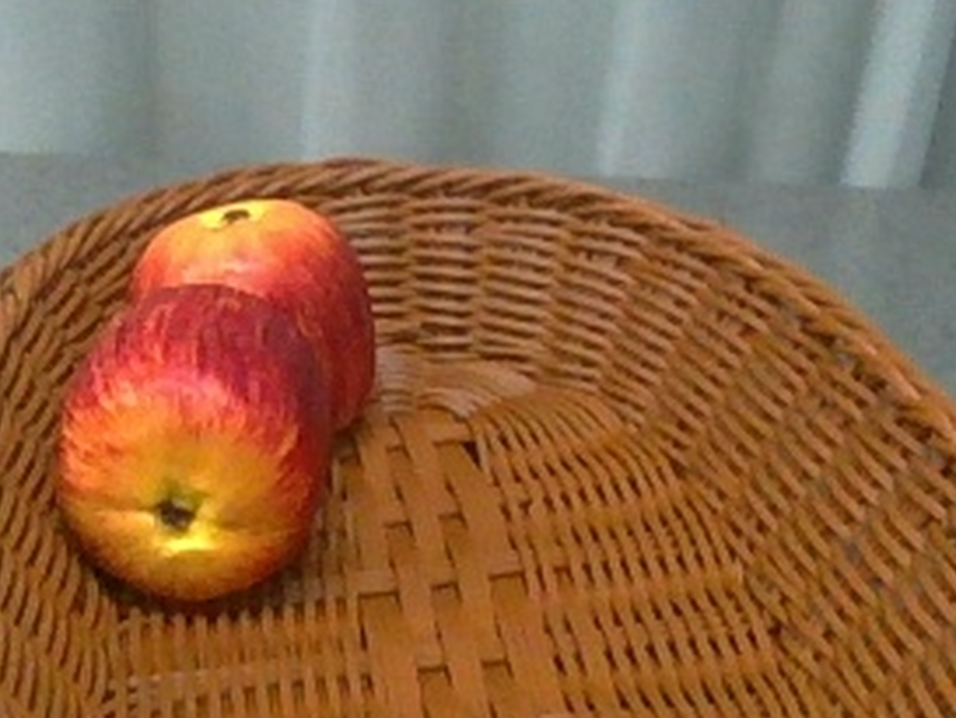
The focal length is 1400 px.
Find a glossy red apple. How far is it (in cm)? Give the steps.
Position in the image: (278, 250)
Opposite edges: (178, 222), (374, 350)
Apparent span = √((374 - 178)² + (350 - 222)²) = 234 px
Actual span ≈ 6.3 cm
Distance from the camera = focal length · actual span / apparent span = 1400 · 6.3 / 234 = 37.7 cm
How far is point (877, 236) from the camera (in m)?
0.609
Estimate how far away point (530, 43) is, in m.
0.664
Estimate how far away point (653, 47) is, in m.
0.641
